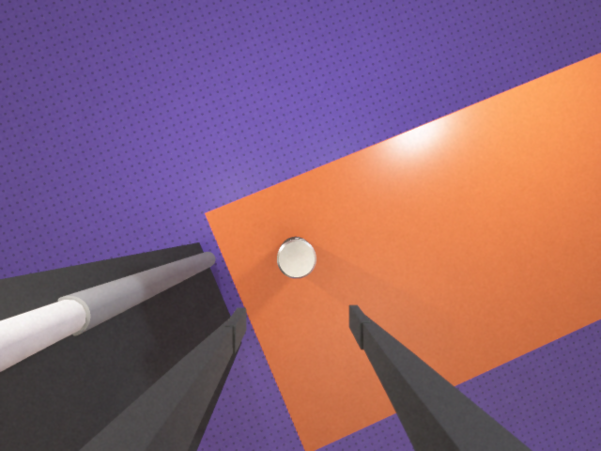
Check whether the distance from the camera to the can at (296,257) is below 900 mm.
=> yes
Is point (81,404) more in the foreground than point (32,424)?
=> no
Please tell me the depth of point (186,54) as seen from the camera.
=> 1296 mm
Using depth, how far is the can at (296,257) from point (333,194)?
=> 194 mm
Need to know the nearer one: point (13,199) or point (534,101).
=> point (534,101)
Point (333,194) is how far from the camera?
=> 530 mm
